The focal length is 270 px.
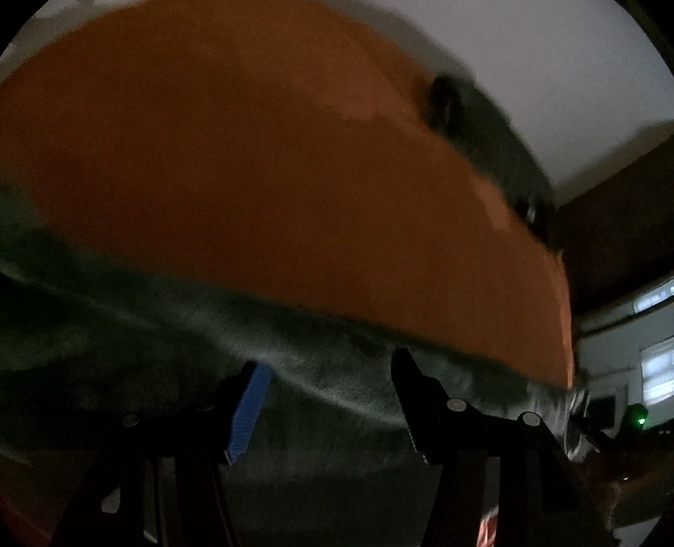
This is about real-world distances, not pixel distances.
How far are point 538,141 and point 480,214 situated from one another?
3.480 ft

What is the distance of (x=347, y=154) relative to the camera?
294 mm

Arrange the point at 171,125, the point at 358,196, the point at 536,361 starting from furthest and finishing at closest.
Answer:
1. the point at 536,361
2. the point at 358,196
3. the point at 171,125

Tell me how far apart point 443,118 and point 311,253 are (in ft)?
1.46

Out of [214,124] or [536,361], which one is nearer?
[214,124]

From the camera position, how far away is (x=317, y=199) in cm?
24.7

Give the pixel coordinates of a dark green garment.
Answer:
[159, 335]

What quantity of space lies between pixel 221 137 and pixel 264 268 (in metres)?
0.14

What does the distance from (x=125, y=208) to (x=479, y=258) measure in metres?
0.43

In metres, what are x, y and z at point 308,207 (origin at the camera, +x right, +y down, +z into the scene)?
(-0.026, -0.060, 0.238)

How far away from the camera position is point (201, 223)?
7.22 inches

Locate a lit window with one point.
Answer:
(660,370)

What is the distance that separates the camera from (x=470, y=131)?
1.537ft

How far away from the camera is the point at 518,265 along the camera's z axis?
446 mm

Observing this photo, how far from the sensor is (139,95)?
182mm

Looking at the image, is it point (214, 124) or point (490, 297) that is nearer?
point (214, 124)

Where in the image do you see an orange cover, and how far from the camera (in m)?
[245, 161], 0.222 m

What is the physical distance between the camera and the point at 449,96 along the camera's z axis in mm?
432

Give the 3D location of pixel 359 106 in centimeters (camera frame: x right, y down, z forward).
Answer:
(3.6, -25.4, 35.0)

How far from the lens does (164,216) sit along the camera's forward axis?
0.17 m
